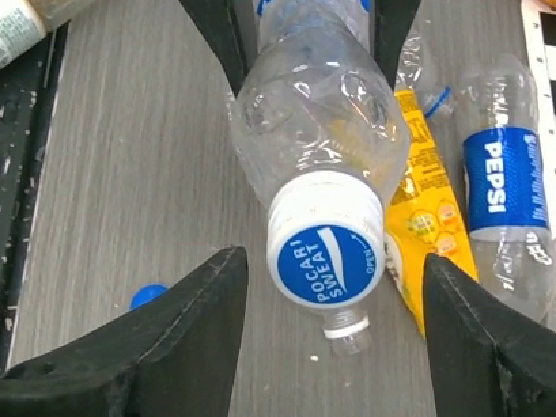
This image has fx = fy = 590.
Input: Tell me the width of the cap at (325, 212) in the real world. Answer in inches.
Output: 1.1 inches
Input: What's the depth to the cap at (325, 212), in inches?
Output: 5.5 inches
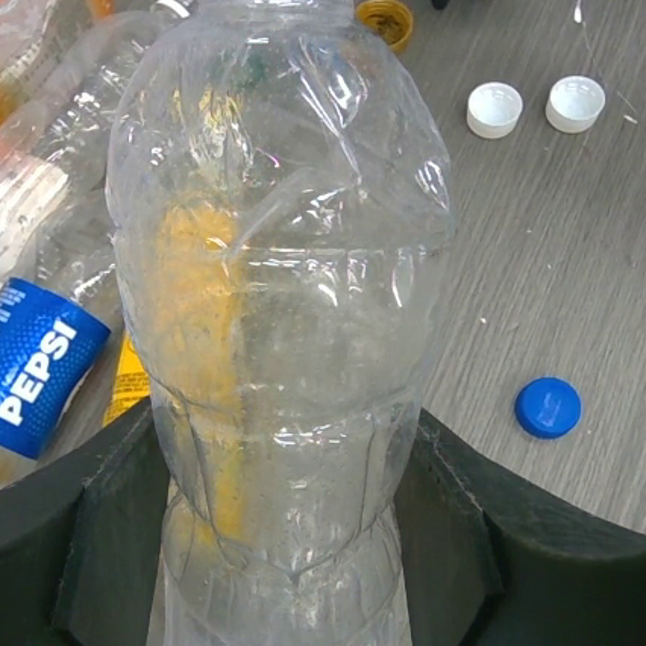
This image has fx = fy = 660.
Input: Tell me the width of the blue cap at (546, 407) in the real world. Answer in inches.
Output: 1.3 inches
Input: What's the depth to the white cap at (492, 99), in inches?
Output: 15.2 inches
